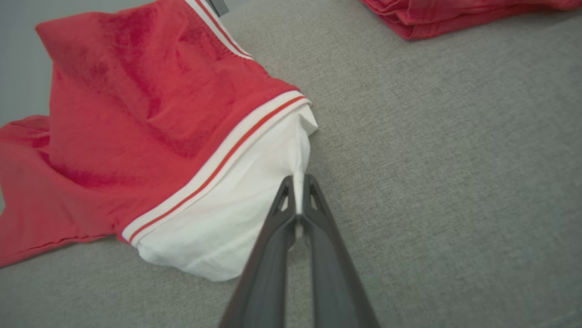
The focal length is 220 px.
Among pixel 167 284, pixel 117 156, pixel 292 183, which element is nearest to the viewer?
pixel 292 183

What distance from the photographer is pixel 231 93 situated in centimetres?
16.6

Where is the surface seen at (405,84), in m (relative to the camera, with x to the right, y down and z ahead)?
(0.078, -0.053, 0.150)

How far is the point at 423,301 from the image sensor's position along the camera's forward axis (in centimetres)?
10.4

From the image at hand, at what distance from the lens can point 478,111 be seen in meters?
0.127

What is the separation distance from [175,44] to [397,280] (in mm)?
230

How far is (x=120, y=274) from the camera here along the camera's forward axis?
0.525 feet

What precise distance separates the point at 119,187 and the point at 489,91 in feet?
0.857

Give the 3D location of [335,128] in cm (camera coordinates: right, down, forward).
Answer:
(3.1, -2.3, 15.3)

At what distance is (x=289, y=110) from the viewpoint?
155mm

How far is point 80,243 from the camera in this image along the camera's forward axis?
7.37 inches

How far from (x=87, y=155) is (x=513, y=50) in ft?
1.051

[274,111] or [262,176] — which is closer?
[262,176]

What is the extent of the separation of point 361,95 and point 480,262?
0.382 feet

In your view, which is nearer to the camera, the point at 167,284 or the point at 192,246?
the point at 192,246

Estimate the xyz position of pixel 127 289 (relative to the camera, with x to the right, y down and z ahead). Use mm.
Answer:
(-115, 90, 154)

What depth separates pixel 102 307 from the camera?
0.510 feet

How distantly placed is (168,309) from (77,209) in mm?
104

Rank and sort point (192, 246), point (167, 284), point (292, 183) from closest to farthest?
point (292, 183)
point (192, 246)
point (167, 284)

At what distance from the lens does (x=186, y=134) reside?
0.532 ft

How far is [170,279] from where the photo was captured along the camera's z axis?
0.146 meters

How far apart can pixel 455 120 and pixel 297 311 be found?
5.51 inches
